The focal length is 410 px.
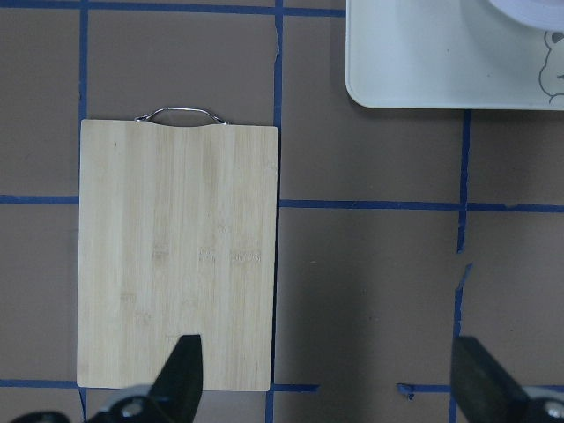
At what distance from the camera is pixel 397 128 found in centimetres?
51.7

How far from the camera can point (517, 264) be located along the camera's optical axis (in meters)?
0.524

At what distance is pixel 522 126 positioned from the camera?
520 millimetres

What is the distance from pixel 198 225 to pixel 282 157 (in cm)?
13.5

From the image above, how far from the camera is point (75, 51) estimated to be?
19.89 inches

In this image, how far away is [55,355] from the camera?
1.712 feet

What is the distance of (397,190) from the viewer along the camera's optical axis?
51.9 cm

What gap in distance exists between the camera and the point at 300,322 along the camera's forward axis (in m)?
0.526

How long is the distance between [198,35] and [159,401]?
0.486 meters

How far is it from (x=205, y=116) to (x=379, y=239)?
0.268 metres

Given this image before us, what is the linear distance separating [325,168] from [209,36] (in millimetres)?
219

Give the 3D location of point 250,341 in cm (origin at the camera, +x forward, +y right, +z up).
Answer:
(51.7, -4.2, -16.2)

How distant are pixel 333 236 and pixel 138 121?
0.283 meters

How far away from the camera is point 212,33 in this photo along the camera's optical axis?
1.667ft

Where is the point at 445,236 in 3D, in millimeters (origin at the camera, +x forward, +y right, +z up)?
(521, 205, -30)

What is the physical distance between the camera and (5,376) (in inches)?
20.56

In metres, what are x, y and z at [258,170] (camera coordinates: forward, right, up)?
(0.508, -0.032, 0.053)

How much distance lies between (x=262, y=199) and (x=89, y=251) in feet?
0.732
